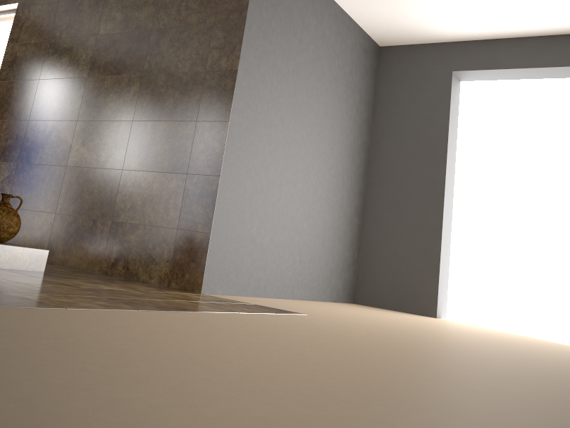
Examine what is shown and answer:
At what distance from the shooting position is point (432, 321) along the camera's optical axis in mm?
4864

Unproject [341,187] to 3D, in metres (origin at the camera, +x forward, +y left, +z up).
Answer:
(5.42, -0.49, 0.24)

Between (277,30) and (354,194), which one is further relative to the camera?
(354,194)

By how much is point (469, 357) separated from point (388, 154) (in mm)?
3517

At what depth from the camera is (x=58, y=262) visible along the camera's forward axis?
175 inches

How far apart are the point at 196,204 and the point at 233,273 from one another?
0.52 metres

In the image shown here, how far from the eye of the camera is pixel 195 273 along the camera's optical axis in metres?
3.85

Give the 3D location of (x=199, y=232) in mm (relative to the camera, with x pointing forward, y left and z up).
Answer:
(3880, 537, -108)

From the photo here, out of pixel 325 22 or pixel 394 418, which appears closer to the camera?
pixel 394 418

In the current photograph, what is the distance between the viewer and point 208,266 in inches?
152

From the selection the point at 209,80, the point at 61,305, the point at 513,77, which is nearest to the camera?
the point at 61,305

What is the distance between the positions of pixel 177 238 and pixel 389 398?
2752 millimetres

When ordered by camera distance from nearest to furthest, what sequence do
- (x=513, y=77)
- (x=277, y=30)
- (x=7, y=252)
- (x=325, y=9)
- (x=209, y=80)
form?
1. (x=7, y=252)
2. (x=209, y=80)
3. (x=277, y=30)
4. (x=325, y=9)
5. (x=513, y=77)

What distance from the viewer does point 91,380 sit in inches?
42.7

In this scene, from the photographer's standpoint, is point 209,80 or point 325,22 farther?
point 325,22

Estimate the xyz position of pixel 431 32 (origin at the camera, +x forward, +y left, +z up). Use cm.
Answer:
(550, -137, 167)

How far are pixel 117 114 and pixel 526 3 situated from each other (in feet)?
10.9

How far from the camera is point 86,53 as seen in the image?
4.69m

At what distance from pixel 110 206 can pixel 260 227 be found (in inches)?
41.4

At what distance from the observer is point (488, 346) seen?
322cm

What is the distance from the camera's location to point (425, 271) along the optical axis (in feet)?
18.1

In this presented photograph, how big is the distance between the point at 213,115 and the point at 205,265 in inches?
37.5

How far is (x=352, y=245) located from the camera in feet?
18.7
